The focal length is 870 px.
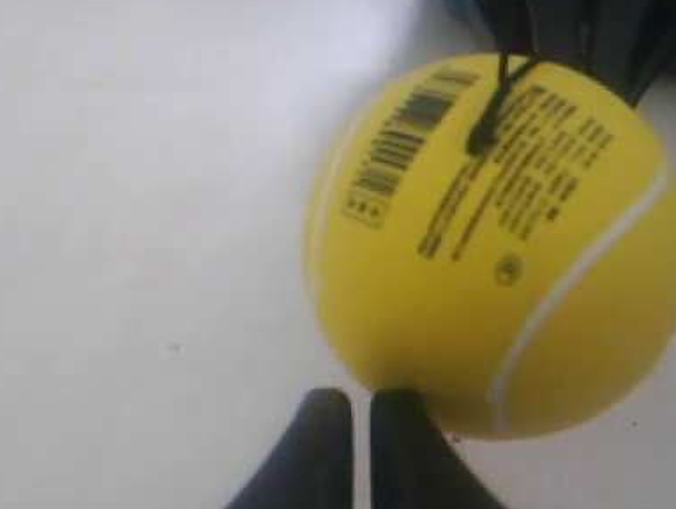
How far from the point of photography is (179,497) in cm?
31.0

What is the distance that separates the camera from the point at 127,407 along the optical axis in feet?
1.135

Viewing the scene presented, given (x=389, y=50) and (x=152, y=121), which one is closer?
(x=152, y=121)

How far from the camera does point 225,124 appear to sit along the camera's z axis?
540mm

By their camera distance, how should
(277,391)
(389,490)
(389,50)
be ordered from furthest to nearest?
(389,50)
(277,391)
(389,490)

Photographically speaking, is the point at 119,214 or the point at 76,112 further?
the point at 76,112

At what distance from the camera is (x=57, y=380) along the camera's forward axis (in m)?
0.361

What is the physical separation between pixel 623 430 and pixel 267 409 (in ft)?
0.450

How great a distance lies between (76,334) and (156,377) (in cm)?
4.8

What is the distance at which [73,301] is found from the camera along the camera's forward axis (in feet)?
1.319

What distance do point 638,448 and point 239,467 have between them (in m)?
0.147

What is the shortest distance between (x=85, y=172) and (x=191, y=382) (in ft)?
0.625

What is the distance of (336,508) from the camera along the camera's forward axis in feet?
0.272

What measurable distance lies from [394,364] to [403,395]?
2.5 centimetres

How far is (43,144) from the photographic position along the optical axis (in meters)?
0.526

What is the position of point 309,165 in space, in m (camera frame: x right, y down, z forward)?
(-0.016, -0.051, 0.497)

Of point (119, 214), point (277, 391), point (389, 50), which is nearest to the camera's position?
point (277, 391)

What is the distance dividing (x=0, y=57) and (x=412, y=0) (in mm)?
316

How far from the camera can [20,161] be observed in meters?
0.509

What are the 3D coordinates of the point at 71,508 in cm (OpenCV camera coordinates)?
(-9.3, 8.8, 30.9)

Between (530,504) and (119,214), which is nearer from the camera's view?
(530,504)

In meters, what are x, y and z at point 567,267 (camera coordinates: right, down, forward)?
(0.032, 0.002, 0.118)

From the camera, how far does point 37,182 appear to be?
0.490 metres
